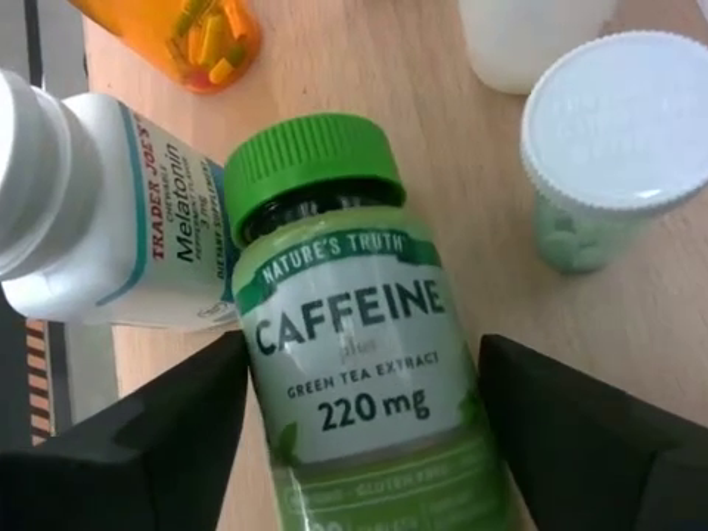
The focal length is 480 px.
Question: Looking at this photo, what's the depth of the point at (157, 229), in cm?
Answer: That's 10.4 cm.

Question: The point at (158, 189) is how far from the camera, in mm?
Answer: Roughly 107 mm from the viewpoint.

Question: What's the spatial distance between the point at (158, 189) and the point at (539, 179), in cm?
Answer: Straight line: 8.0 cm.

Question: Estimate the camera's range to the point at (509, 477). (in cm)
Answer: 9.6 cm.

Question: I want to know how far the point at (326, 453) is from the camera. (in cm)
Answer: 8.3 cm.

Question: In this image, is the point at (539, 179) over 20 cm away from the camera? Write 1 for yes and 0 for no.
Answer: 0

